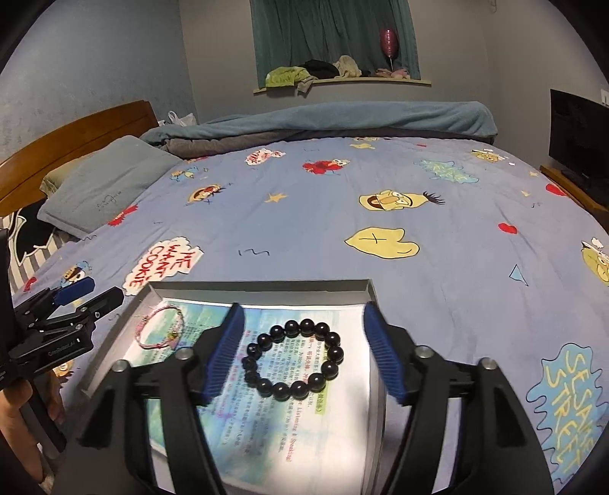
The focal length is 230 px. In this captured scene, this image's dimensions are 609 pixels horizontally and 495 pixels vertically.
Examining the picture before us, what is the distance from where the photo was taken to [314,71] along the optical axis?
169.9cm

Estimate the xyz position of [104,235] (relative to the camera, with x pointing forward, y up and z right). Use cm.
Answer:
(49.3, 4.0, -55.9)

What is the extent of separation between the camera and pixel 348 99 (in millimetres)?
1762

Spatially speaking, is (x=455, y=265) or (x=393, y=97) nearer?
(x=455, y=265)

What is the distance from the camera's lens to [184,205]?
575 millimetres

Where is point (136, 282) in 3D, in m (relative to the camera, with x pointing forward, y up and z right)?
(0.329, -0.057, -0.284)

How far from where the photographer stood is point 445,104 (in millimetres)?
762

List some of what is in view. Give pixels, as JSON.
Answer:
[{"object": "black bead bracelet", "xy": [331, 354]}]

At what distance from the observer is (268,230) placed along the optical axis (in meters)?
0.391

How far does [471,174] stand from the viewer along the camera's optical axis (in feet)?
1.484

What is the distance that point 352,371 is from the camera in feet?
0.568

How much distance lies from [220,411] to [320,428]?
0.088 meters

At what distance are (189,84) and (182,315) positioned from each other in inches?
97.57

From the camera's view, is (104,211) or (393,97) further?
(393,97)

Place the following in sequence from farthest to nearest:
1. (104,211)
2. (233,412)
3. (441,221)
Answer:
(104,211)
(441,221)
(233,412)

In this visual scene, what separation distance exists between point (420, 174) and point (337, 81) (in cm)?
177.3

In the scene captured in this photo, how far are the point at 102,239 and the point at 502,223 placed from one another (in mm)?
908

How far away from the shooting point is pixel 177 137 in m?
1.039
